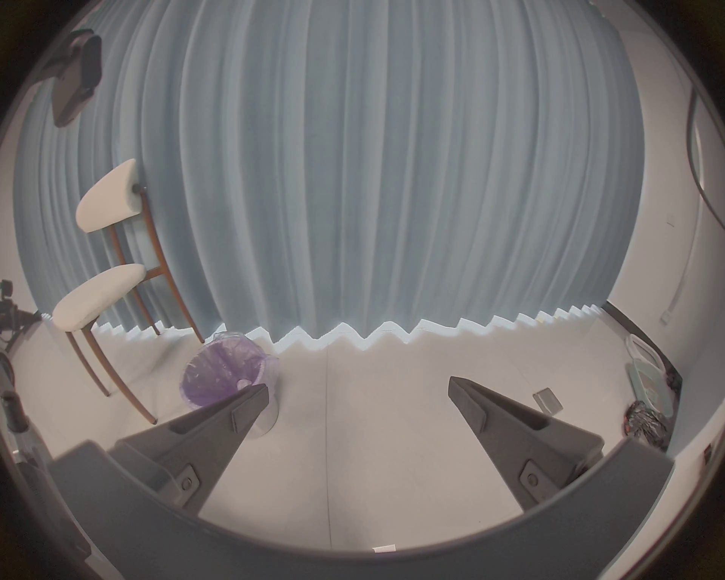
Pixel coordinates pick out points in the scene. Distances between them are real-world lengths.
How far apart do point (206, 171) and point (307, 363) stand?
2.469 ft

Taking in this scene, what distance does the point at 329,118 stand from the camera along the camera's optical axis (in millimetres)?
428

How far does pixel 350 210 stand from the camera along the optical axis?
0.610 meters

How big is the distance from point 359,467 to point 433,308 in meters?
0.652

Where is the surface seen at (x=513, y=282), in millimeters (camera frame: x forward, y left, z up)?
(753, -689, 34)

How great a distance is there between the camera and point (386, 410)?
1.782 ft

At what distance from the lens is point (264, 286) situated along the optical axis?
0.632 metres

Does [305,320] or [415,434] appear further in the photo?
[305,320]

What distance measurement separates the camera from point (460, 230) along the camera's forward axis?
0.610 m

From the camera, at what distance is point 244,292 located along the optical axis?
726 mm

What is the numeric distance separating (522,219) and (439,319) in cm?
54.5

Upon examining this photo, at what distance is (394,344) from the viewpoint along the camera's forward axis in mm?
786

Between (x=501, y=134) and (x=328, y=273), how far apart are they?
0.752 meters

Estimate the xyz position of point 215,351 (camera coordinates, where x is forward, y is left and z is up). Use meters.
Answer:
(0.453, 0.405, -0.170)

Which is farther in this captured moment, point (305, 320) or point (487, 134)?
point (305, 320)

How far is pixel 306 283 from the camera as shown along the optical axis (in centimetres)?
66.9

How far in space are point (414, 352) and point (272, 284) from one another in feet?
1.966

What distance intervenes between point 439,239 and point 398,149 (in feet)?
1.019

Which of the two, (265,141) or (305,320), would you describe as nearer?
(265,141)

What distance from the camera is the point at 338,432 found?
1.585 ft

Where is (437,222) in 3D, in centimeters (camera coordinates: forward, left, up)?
(58.2, -24.3, 21.6)
